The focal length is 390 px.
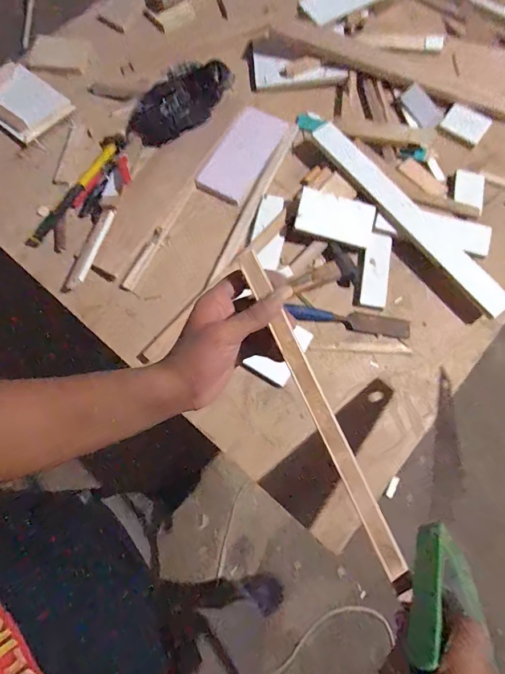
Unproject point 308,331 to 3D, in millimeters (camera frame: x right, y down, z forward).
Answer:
(101, -11, 709)

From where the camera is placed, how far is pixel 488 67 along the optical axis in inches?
32.88

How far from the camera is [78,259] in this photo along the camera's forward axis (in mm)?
735

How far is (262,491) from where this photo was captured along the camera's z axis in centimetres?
65.3

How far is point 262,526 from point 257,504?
3.3 centimetres

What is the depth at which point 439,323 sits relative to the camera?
71.8cm

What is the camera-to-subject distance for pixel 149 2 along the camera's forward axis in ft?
2.875

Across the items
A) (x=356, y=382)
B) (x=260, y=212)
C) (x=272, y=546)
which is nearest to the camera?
(x=272, y=546)

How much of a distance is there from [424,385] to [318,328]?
0.207m

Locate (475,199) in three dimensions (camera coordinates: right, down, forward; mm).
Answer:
(434, -268, 763)

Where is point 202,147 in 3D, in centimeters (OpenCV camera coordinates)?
(-10.1, -38.4, 79.7)

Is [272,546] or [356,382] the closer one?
[272,546]

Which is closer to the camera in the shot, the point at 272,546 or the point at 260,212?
the point at 272,546

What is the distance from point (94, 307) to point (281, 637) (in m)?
0.608

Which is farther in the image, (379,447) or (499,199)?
(499,199)

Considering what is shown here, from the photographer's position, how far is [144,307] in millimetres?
743

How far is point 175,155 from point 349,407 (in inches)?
23.60

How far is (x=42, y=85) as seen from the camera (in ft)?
2.628

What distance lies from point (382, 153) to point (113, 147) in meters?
0.539

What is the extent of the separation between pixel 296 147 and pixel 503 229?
1.443ft

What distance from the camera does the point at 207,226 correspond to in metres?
0.773

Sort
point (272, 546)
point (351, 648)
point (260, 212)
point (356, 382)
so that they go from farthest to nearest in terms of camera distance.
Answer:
point (260, 212) → point (356, 382) → point (272, 546) → point (351, 648)

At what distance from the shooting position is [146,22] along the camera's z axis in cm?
89.8
